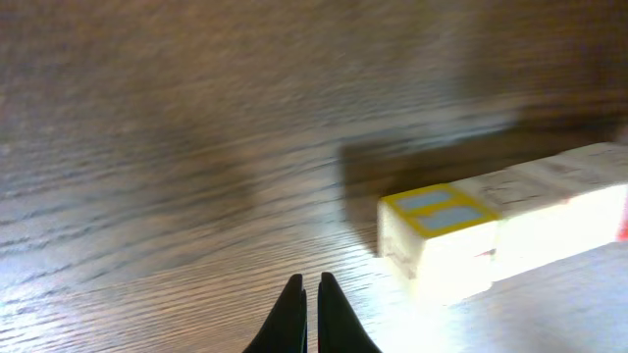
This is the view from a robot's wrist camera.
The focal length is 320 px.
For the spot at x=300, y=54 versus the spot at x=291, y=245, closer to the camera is the spot at x=300, y=54.
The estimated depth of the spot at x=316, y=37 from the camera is 0.094 m.
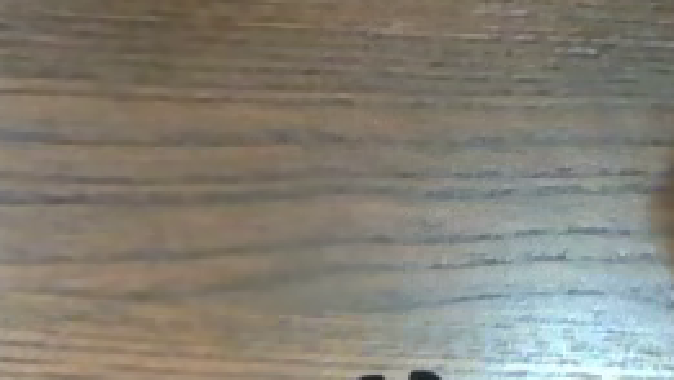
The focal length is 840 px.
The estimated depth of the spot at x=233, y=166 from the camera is 0.134 m.
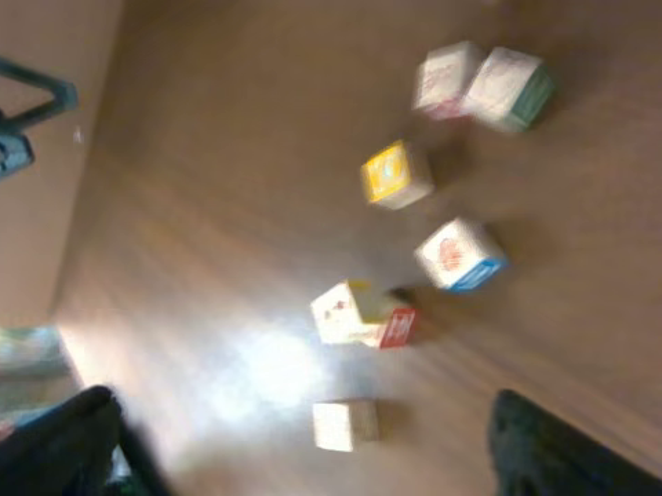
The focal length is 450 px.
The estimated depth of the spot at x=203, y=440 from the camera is 0.470 m.
